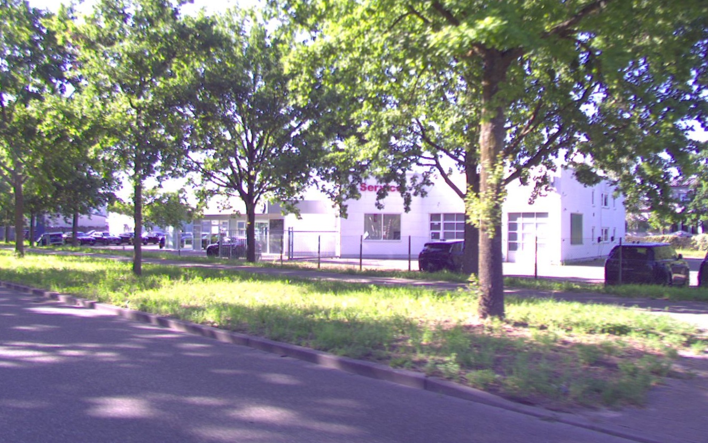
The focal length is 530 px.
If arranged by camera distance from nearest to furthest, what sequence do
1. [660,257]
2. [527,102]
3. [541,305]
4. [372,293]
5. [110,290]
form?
[541,305] → [372,293] → [110,290] → [527,102] → [660,257]

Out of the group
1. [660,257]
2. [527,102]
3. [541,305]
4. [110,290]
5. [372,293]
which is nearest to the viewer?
[541,305]

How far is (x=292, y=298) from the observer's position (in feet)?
38.2

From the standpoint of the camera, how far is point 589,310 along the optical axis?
886 centimetres

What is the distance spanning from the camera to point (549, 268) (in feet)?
106

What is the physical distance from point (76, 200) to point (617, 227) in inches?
1709

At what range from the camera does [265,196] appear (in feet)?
100

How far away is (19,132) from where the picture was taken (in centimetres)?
2175

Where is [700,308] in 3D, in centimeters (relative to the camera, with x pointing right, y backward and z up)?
(644, -971, -157)

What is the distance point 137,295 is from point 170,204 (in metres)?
18.9

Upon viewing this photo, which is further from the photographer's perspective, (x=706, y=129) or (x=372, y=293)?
(x=706, y=129)

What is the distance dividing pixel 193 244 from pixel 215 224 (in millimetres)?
9052

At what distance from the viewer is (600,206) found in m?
41.5

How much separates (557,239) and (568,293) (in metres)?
24.1

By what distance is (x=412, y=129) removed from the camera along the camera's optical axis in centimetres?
1502

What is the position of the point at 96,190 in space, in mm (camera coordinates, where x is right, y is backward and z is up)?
(-19015, -40128, 2203)

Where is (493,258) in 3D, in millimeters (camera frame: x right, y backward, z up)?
(2058, -7789, -525)

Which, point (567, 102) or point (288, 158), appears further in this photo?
point (288, 158)

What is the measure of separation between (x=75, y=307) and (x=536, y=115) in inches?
509

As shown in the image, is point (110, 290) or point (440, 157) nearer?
point (110, 290)

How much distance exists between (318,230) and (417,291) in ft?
109

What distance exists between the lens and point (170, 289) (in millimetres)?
13392

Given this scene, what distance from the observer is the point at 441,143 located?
18.3 m
